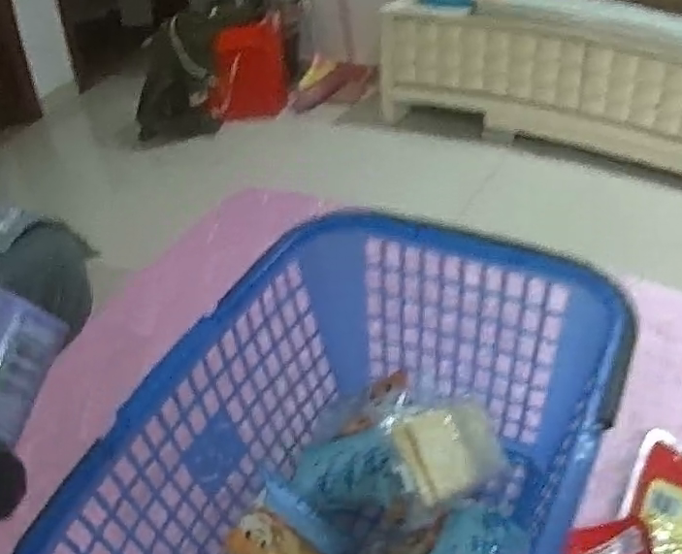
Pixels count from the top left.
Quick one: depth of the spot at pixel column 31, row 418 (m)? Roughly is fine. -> 0.40 m from the camera.
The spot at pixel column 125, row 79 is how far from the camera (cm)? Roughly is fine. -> Maybe 266 cm.
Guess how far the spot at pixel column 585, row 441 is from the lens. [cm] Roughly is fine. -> The camera is 18 cm from the spot at pixel column 585, row 441.
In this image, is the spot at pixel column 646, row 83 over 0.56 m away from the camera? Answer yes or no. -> yes
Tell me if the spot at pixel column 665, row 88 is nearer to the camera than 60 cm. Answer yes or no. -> no
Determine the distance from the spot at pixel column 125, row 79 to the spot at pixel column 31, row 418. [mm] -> Roughly 2648 mm in a straight line.
